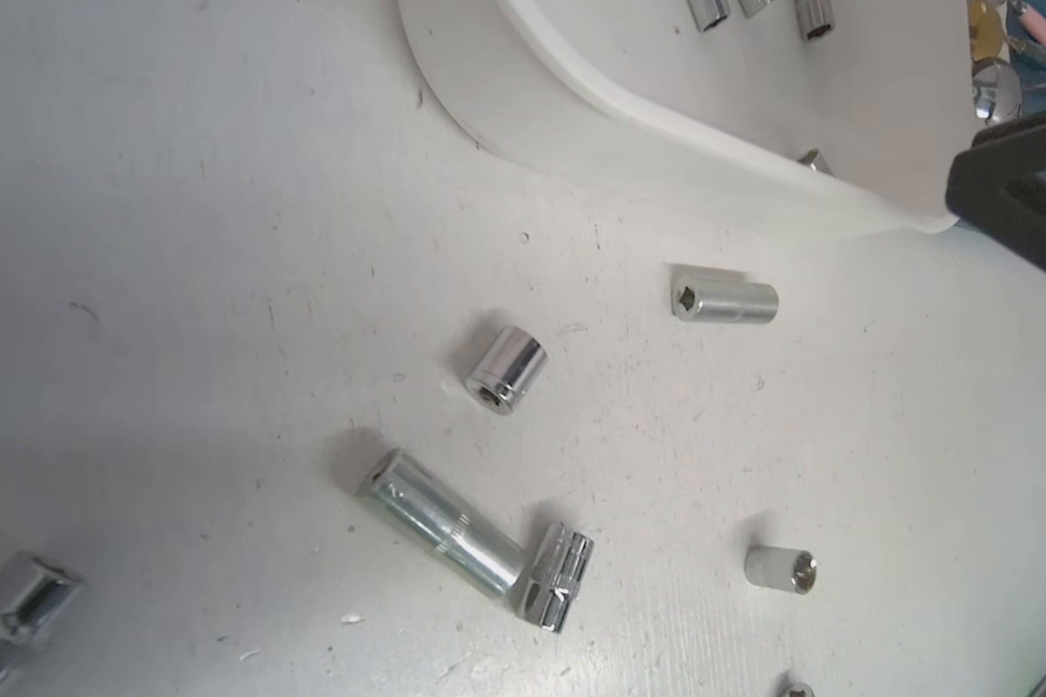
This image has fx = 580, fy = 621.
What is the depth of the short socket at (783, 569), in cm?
23.0
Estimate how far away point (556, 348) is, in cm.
20.4
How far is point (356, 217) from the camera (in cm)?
16.6
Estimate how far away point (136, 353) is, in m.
0.135
